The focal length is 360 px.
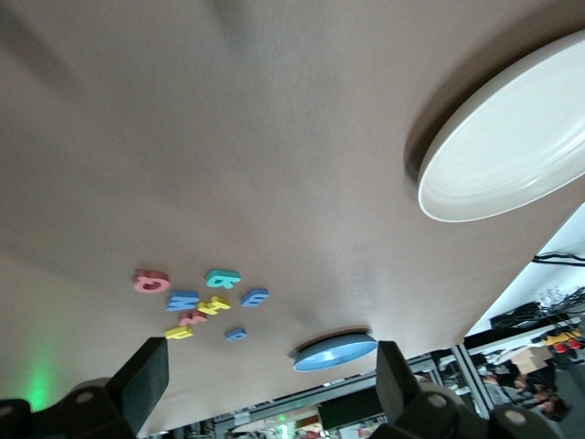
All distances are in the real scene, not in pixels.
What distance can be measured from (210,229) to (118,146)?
116 mm

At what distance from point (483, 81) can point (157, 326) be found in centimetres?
45.5

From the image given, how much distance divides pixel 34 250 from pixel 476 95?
1.140 ft

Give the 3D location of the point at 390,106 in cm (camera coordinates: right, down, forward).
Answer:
(6.5, -8.0, 24.1)

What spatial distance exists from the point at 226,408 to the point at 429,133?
4.316 ft

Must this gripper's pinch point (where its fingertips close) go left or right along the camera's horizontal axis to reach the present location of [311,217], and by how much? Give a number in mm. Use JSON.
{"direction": "right", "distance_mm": 25}

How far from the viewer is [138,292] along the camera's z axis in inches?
14.96

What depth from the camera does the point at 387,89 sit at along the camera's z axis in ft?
0.747

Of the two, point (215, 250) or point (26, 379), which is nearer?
point (215, 250)

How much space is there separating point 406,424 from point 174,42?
0.604 ft

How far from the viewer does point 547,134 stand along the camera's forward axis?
31.1 centimetres

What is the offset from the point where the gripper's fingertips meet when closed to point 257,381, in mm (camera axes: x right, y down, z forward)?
(-96, 379, 819)

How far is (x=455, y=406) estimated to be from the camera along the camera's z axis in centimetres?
10.3

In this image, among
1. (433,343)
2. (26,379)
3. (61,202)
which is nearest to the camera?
(61,202)

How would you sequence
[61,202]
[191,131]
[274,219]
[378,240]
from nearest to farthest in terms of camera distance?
[191,131] < [61,202] < [274,219] < [378,240]

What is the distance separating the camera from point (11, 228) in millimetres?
251

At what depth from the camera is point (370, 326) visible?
2.503 feet

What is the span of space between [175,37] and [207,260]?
0.229 m

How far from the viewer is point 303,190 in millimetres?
299

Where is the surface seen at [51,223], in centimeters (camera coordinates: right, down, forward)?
(-17.9, 0.0, 25.7)

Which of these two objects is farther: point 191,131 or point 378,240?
point 378,240

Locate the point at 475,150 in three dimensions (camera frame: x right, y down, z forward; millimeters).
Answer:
(156, -63, 304)

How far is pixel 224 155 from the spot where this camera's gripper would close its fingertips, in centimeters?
13.9

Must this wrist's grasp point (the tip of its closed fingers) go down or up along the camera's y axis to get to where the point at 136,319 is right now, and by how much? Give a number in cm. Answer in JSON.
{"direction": "down", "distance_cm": 5.7}

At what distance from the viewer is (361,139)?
262 mm

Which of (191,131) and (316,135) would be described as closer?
(191,131)

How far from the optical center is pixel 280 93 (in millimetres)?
211
